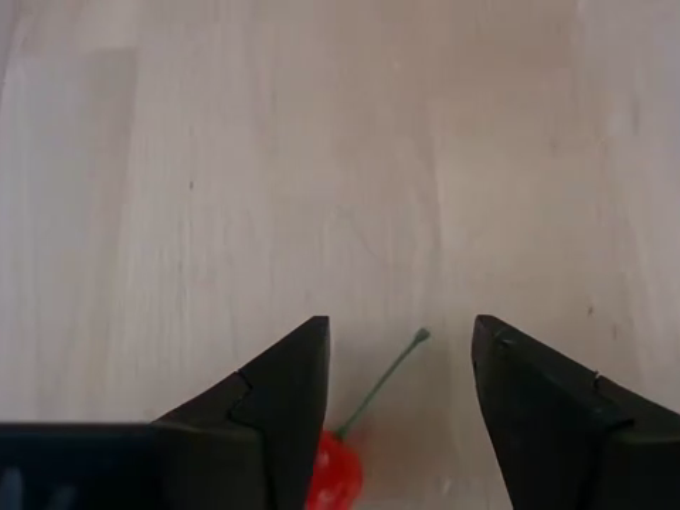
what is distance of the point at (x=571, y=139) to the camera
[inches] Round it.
5 in

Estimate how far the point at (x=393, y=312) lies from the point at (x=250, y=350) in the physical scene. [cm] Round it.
4 cm

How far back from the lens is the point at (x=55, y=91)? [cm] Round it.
15 cm

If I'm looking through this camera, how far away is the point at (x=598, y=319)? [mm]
113 mm

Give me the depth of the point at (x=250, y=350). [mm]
121 mm

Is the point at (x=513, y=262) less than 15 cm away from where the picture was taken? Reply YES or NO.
YES

